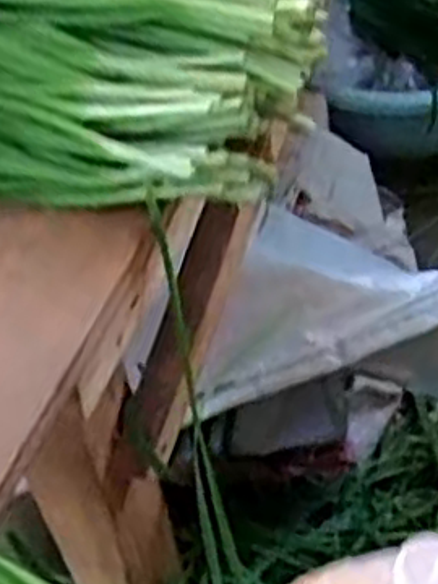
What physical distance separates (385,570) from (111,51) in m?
0.240

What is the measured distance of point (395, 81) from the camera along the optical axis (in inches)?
37.06

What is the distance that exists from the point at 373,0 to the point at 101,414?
0.635m

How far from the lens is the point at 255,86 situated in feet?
1.274

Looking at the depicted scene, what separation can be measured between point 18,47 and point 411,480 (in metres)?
0.532

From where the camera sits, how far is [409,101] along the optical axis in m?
0.936

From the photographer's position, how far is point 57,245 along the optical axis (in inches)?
15.46

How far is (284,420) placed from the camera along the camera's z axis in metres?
0.748

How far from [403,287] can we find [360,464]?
0.960 ft

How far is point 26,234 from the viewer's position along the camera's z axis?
0.398 meters

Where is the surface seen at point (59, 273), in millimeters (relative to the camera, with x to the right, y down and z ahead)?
(-61, -7, 380)

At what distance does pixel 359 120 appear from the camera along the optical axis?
37.84 inches

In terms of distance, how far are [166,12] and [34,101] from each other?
0.206 feet

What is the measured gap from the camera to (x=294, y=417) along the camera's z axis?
0.748 m

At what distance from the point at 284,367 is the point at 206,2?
0.755 ft

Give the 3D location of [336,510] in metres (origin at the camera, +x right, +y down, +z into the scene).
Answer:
(0.090, 0.167, 0.730)

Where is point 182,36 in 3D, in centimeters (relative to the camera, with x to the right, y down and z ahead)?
(-1.4, -10.0, 39.3)

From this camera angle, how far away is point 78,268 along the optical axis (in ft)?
1.252
